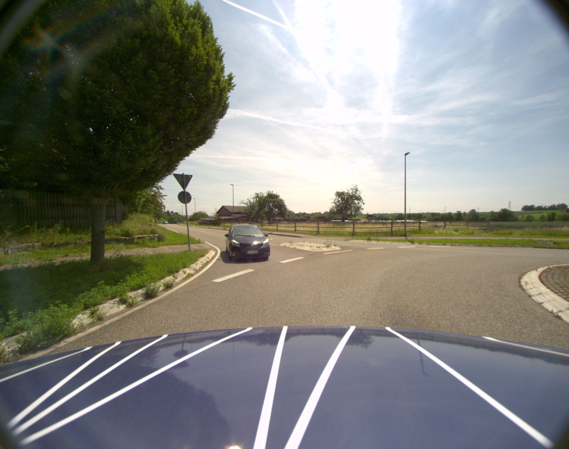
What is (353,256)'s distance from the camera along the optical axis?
33.0 feet

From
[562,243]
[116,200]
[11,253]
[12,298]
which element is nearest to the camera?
[12,298]

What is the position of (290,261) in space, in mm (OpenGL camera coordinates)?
(220, -1528, -8857)

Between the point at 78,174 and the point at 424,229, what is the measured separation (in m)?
26.7

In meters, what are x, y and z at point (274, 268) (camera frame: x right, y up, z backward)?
(-0.41, -1.55, -7.44)

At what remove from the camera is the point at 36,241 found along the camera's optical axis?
9142 mm

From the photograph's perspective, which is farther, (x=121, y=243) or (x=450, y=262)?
(x=121, y=243)

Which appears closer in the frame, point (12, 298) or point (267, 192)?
point (12, 298)

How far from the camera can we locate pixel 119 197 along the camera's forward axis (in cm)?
595

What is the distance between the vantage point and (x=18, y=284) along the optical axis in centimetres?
487

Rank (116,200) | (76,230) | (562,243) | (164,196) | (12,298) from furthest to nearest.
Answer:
(164,196) → (562,243) → (76,230) → (116,200) → (12,298)

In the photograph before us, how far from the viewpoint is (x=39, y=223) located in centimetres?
1054

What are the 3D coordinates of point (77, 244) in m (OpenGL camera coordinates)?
(-10.63, -0.89, -10.19)

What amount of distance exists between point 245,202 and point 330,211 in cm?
2566

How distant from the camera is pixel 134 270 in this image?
6120 millimetres

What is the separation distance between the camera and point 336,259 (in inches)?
366

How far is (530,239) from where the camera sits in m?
16.4

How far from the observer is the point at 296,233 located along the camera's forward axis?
24519mm

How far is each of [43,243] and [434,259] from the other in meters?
18.7

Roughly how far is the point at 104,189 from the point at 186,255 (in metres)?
4.29

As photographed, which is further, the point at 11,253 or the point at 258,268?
the point at 11,253

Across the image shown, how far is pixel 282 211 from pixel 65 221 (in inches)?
1415

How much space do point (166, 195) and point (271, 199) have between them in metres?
22.4
